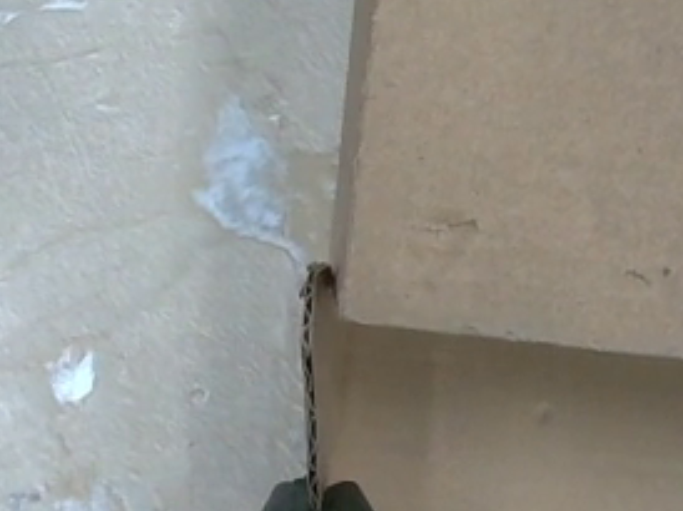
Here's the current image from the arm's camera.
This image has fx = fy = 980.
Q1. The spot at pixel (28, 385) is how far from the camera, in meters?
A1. About 0.178 m from the camera.

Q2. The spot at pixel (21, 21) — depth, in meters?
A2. It's about 0.173 m away.

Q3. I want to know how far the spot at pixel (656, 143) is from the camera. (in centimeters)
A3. That's 11.2 cm.

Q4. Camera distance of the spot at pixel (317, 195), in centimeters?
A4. The spot at pixel (317, 195) sits about 17.6 cm away.

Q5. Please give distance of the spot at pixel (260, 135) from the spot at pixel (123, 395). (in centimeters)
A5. Best guess: 5.3 cm.

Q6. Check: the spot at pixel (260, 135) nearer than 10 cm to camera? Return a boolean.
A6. False

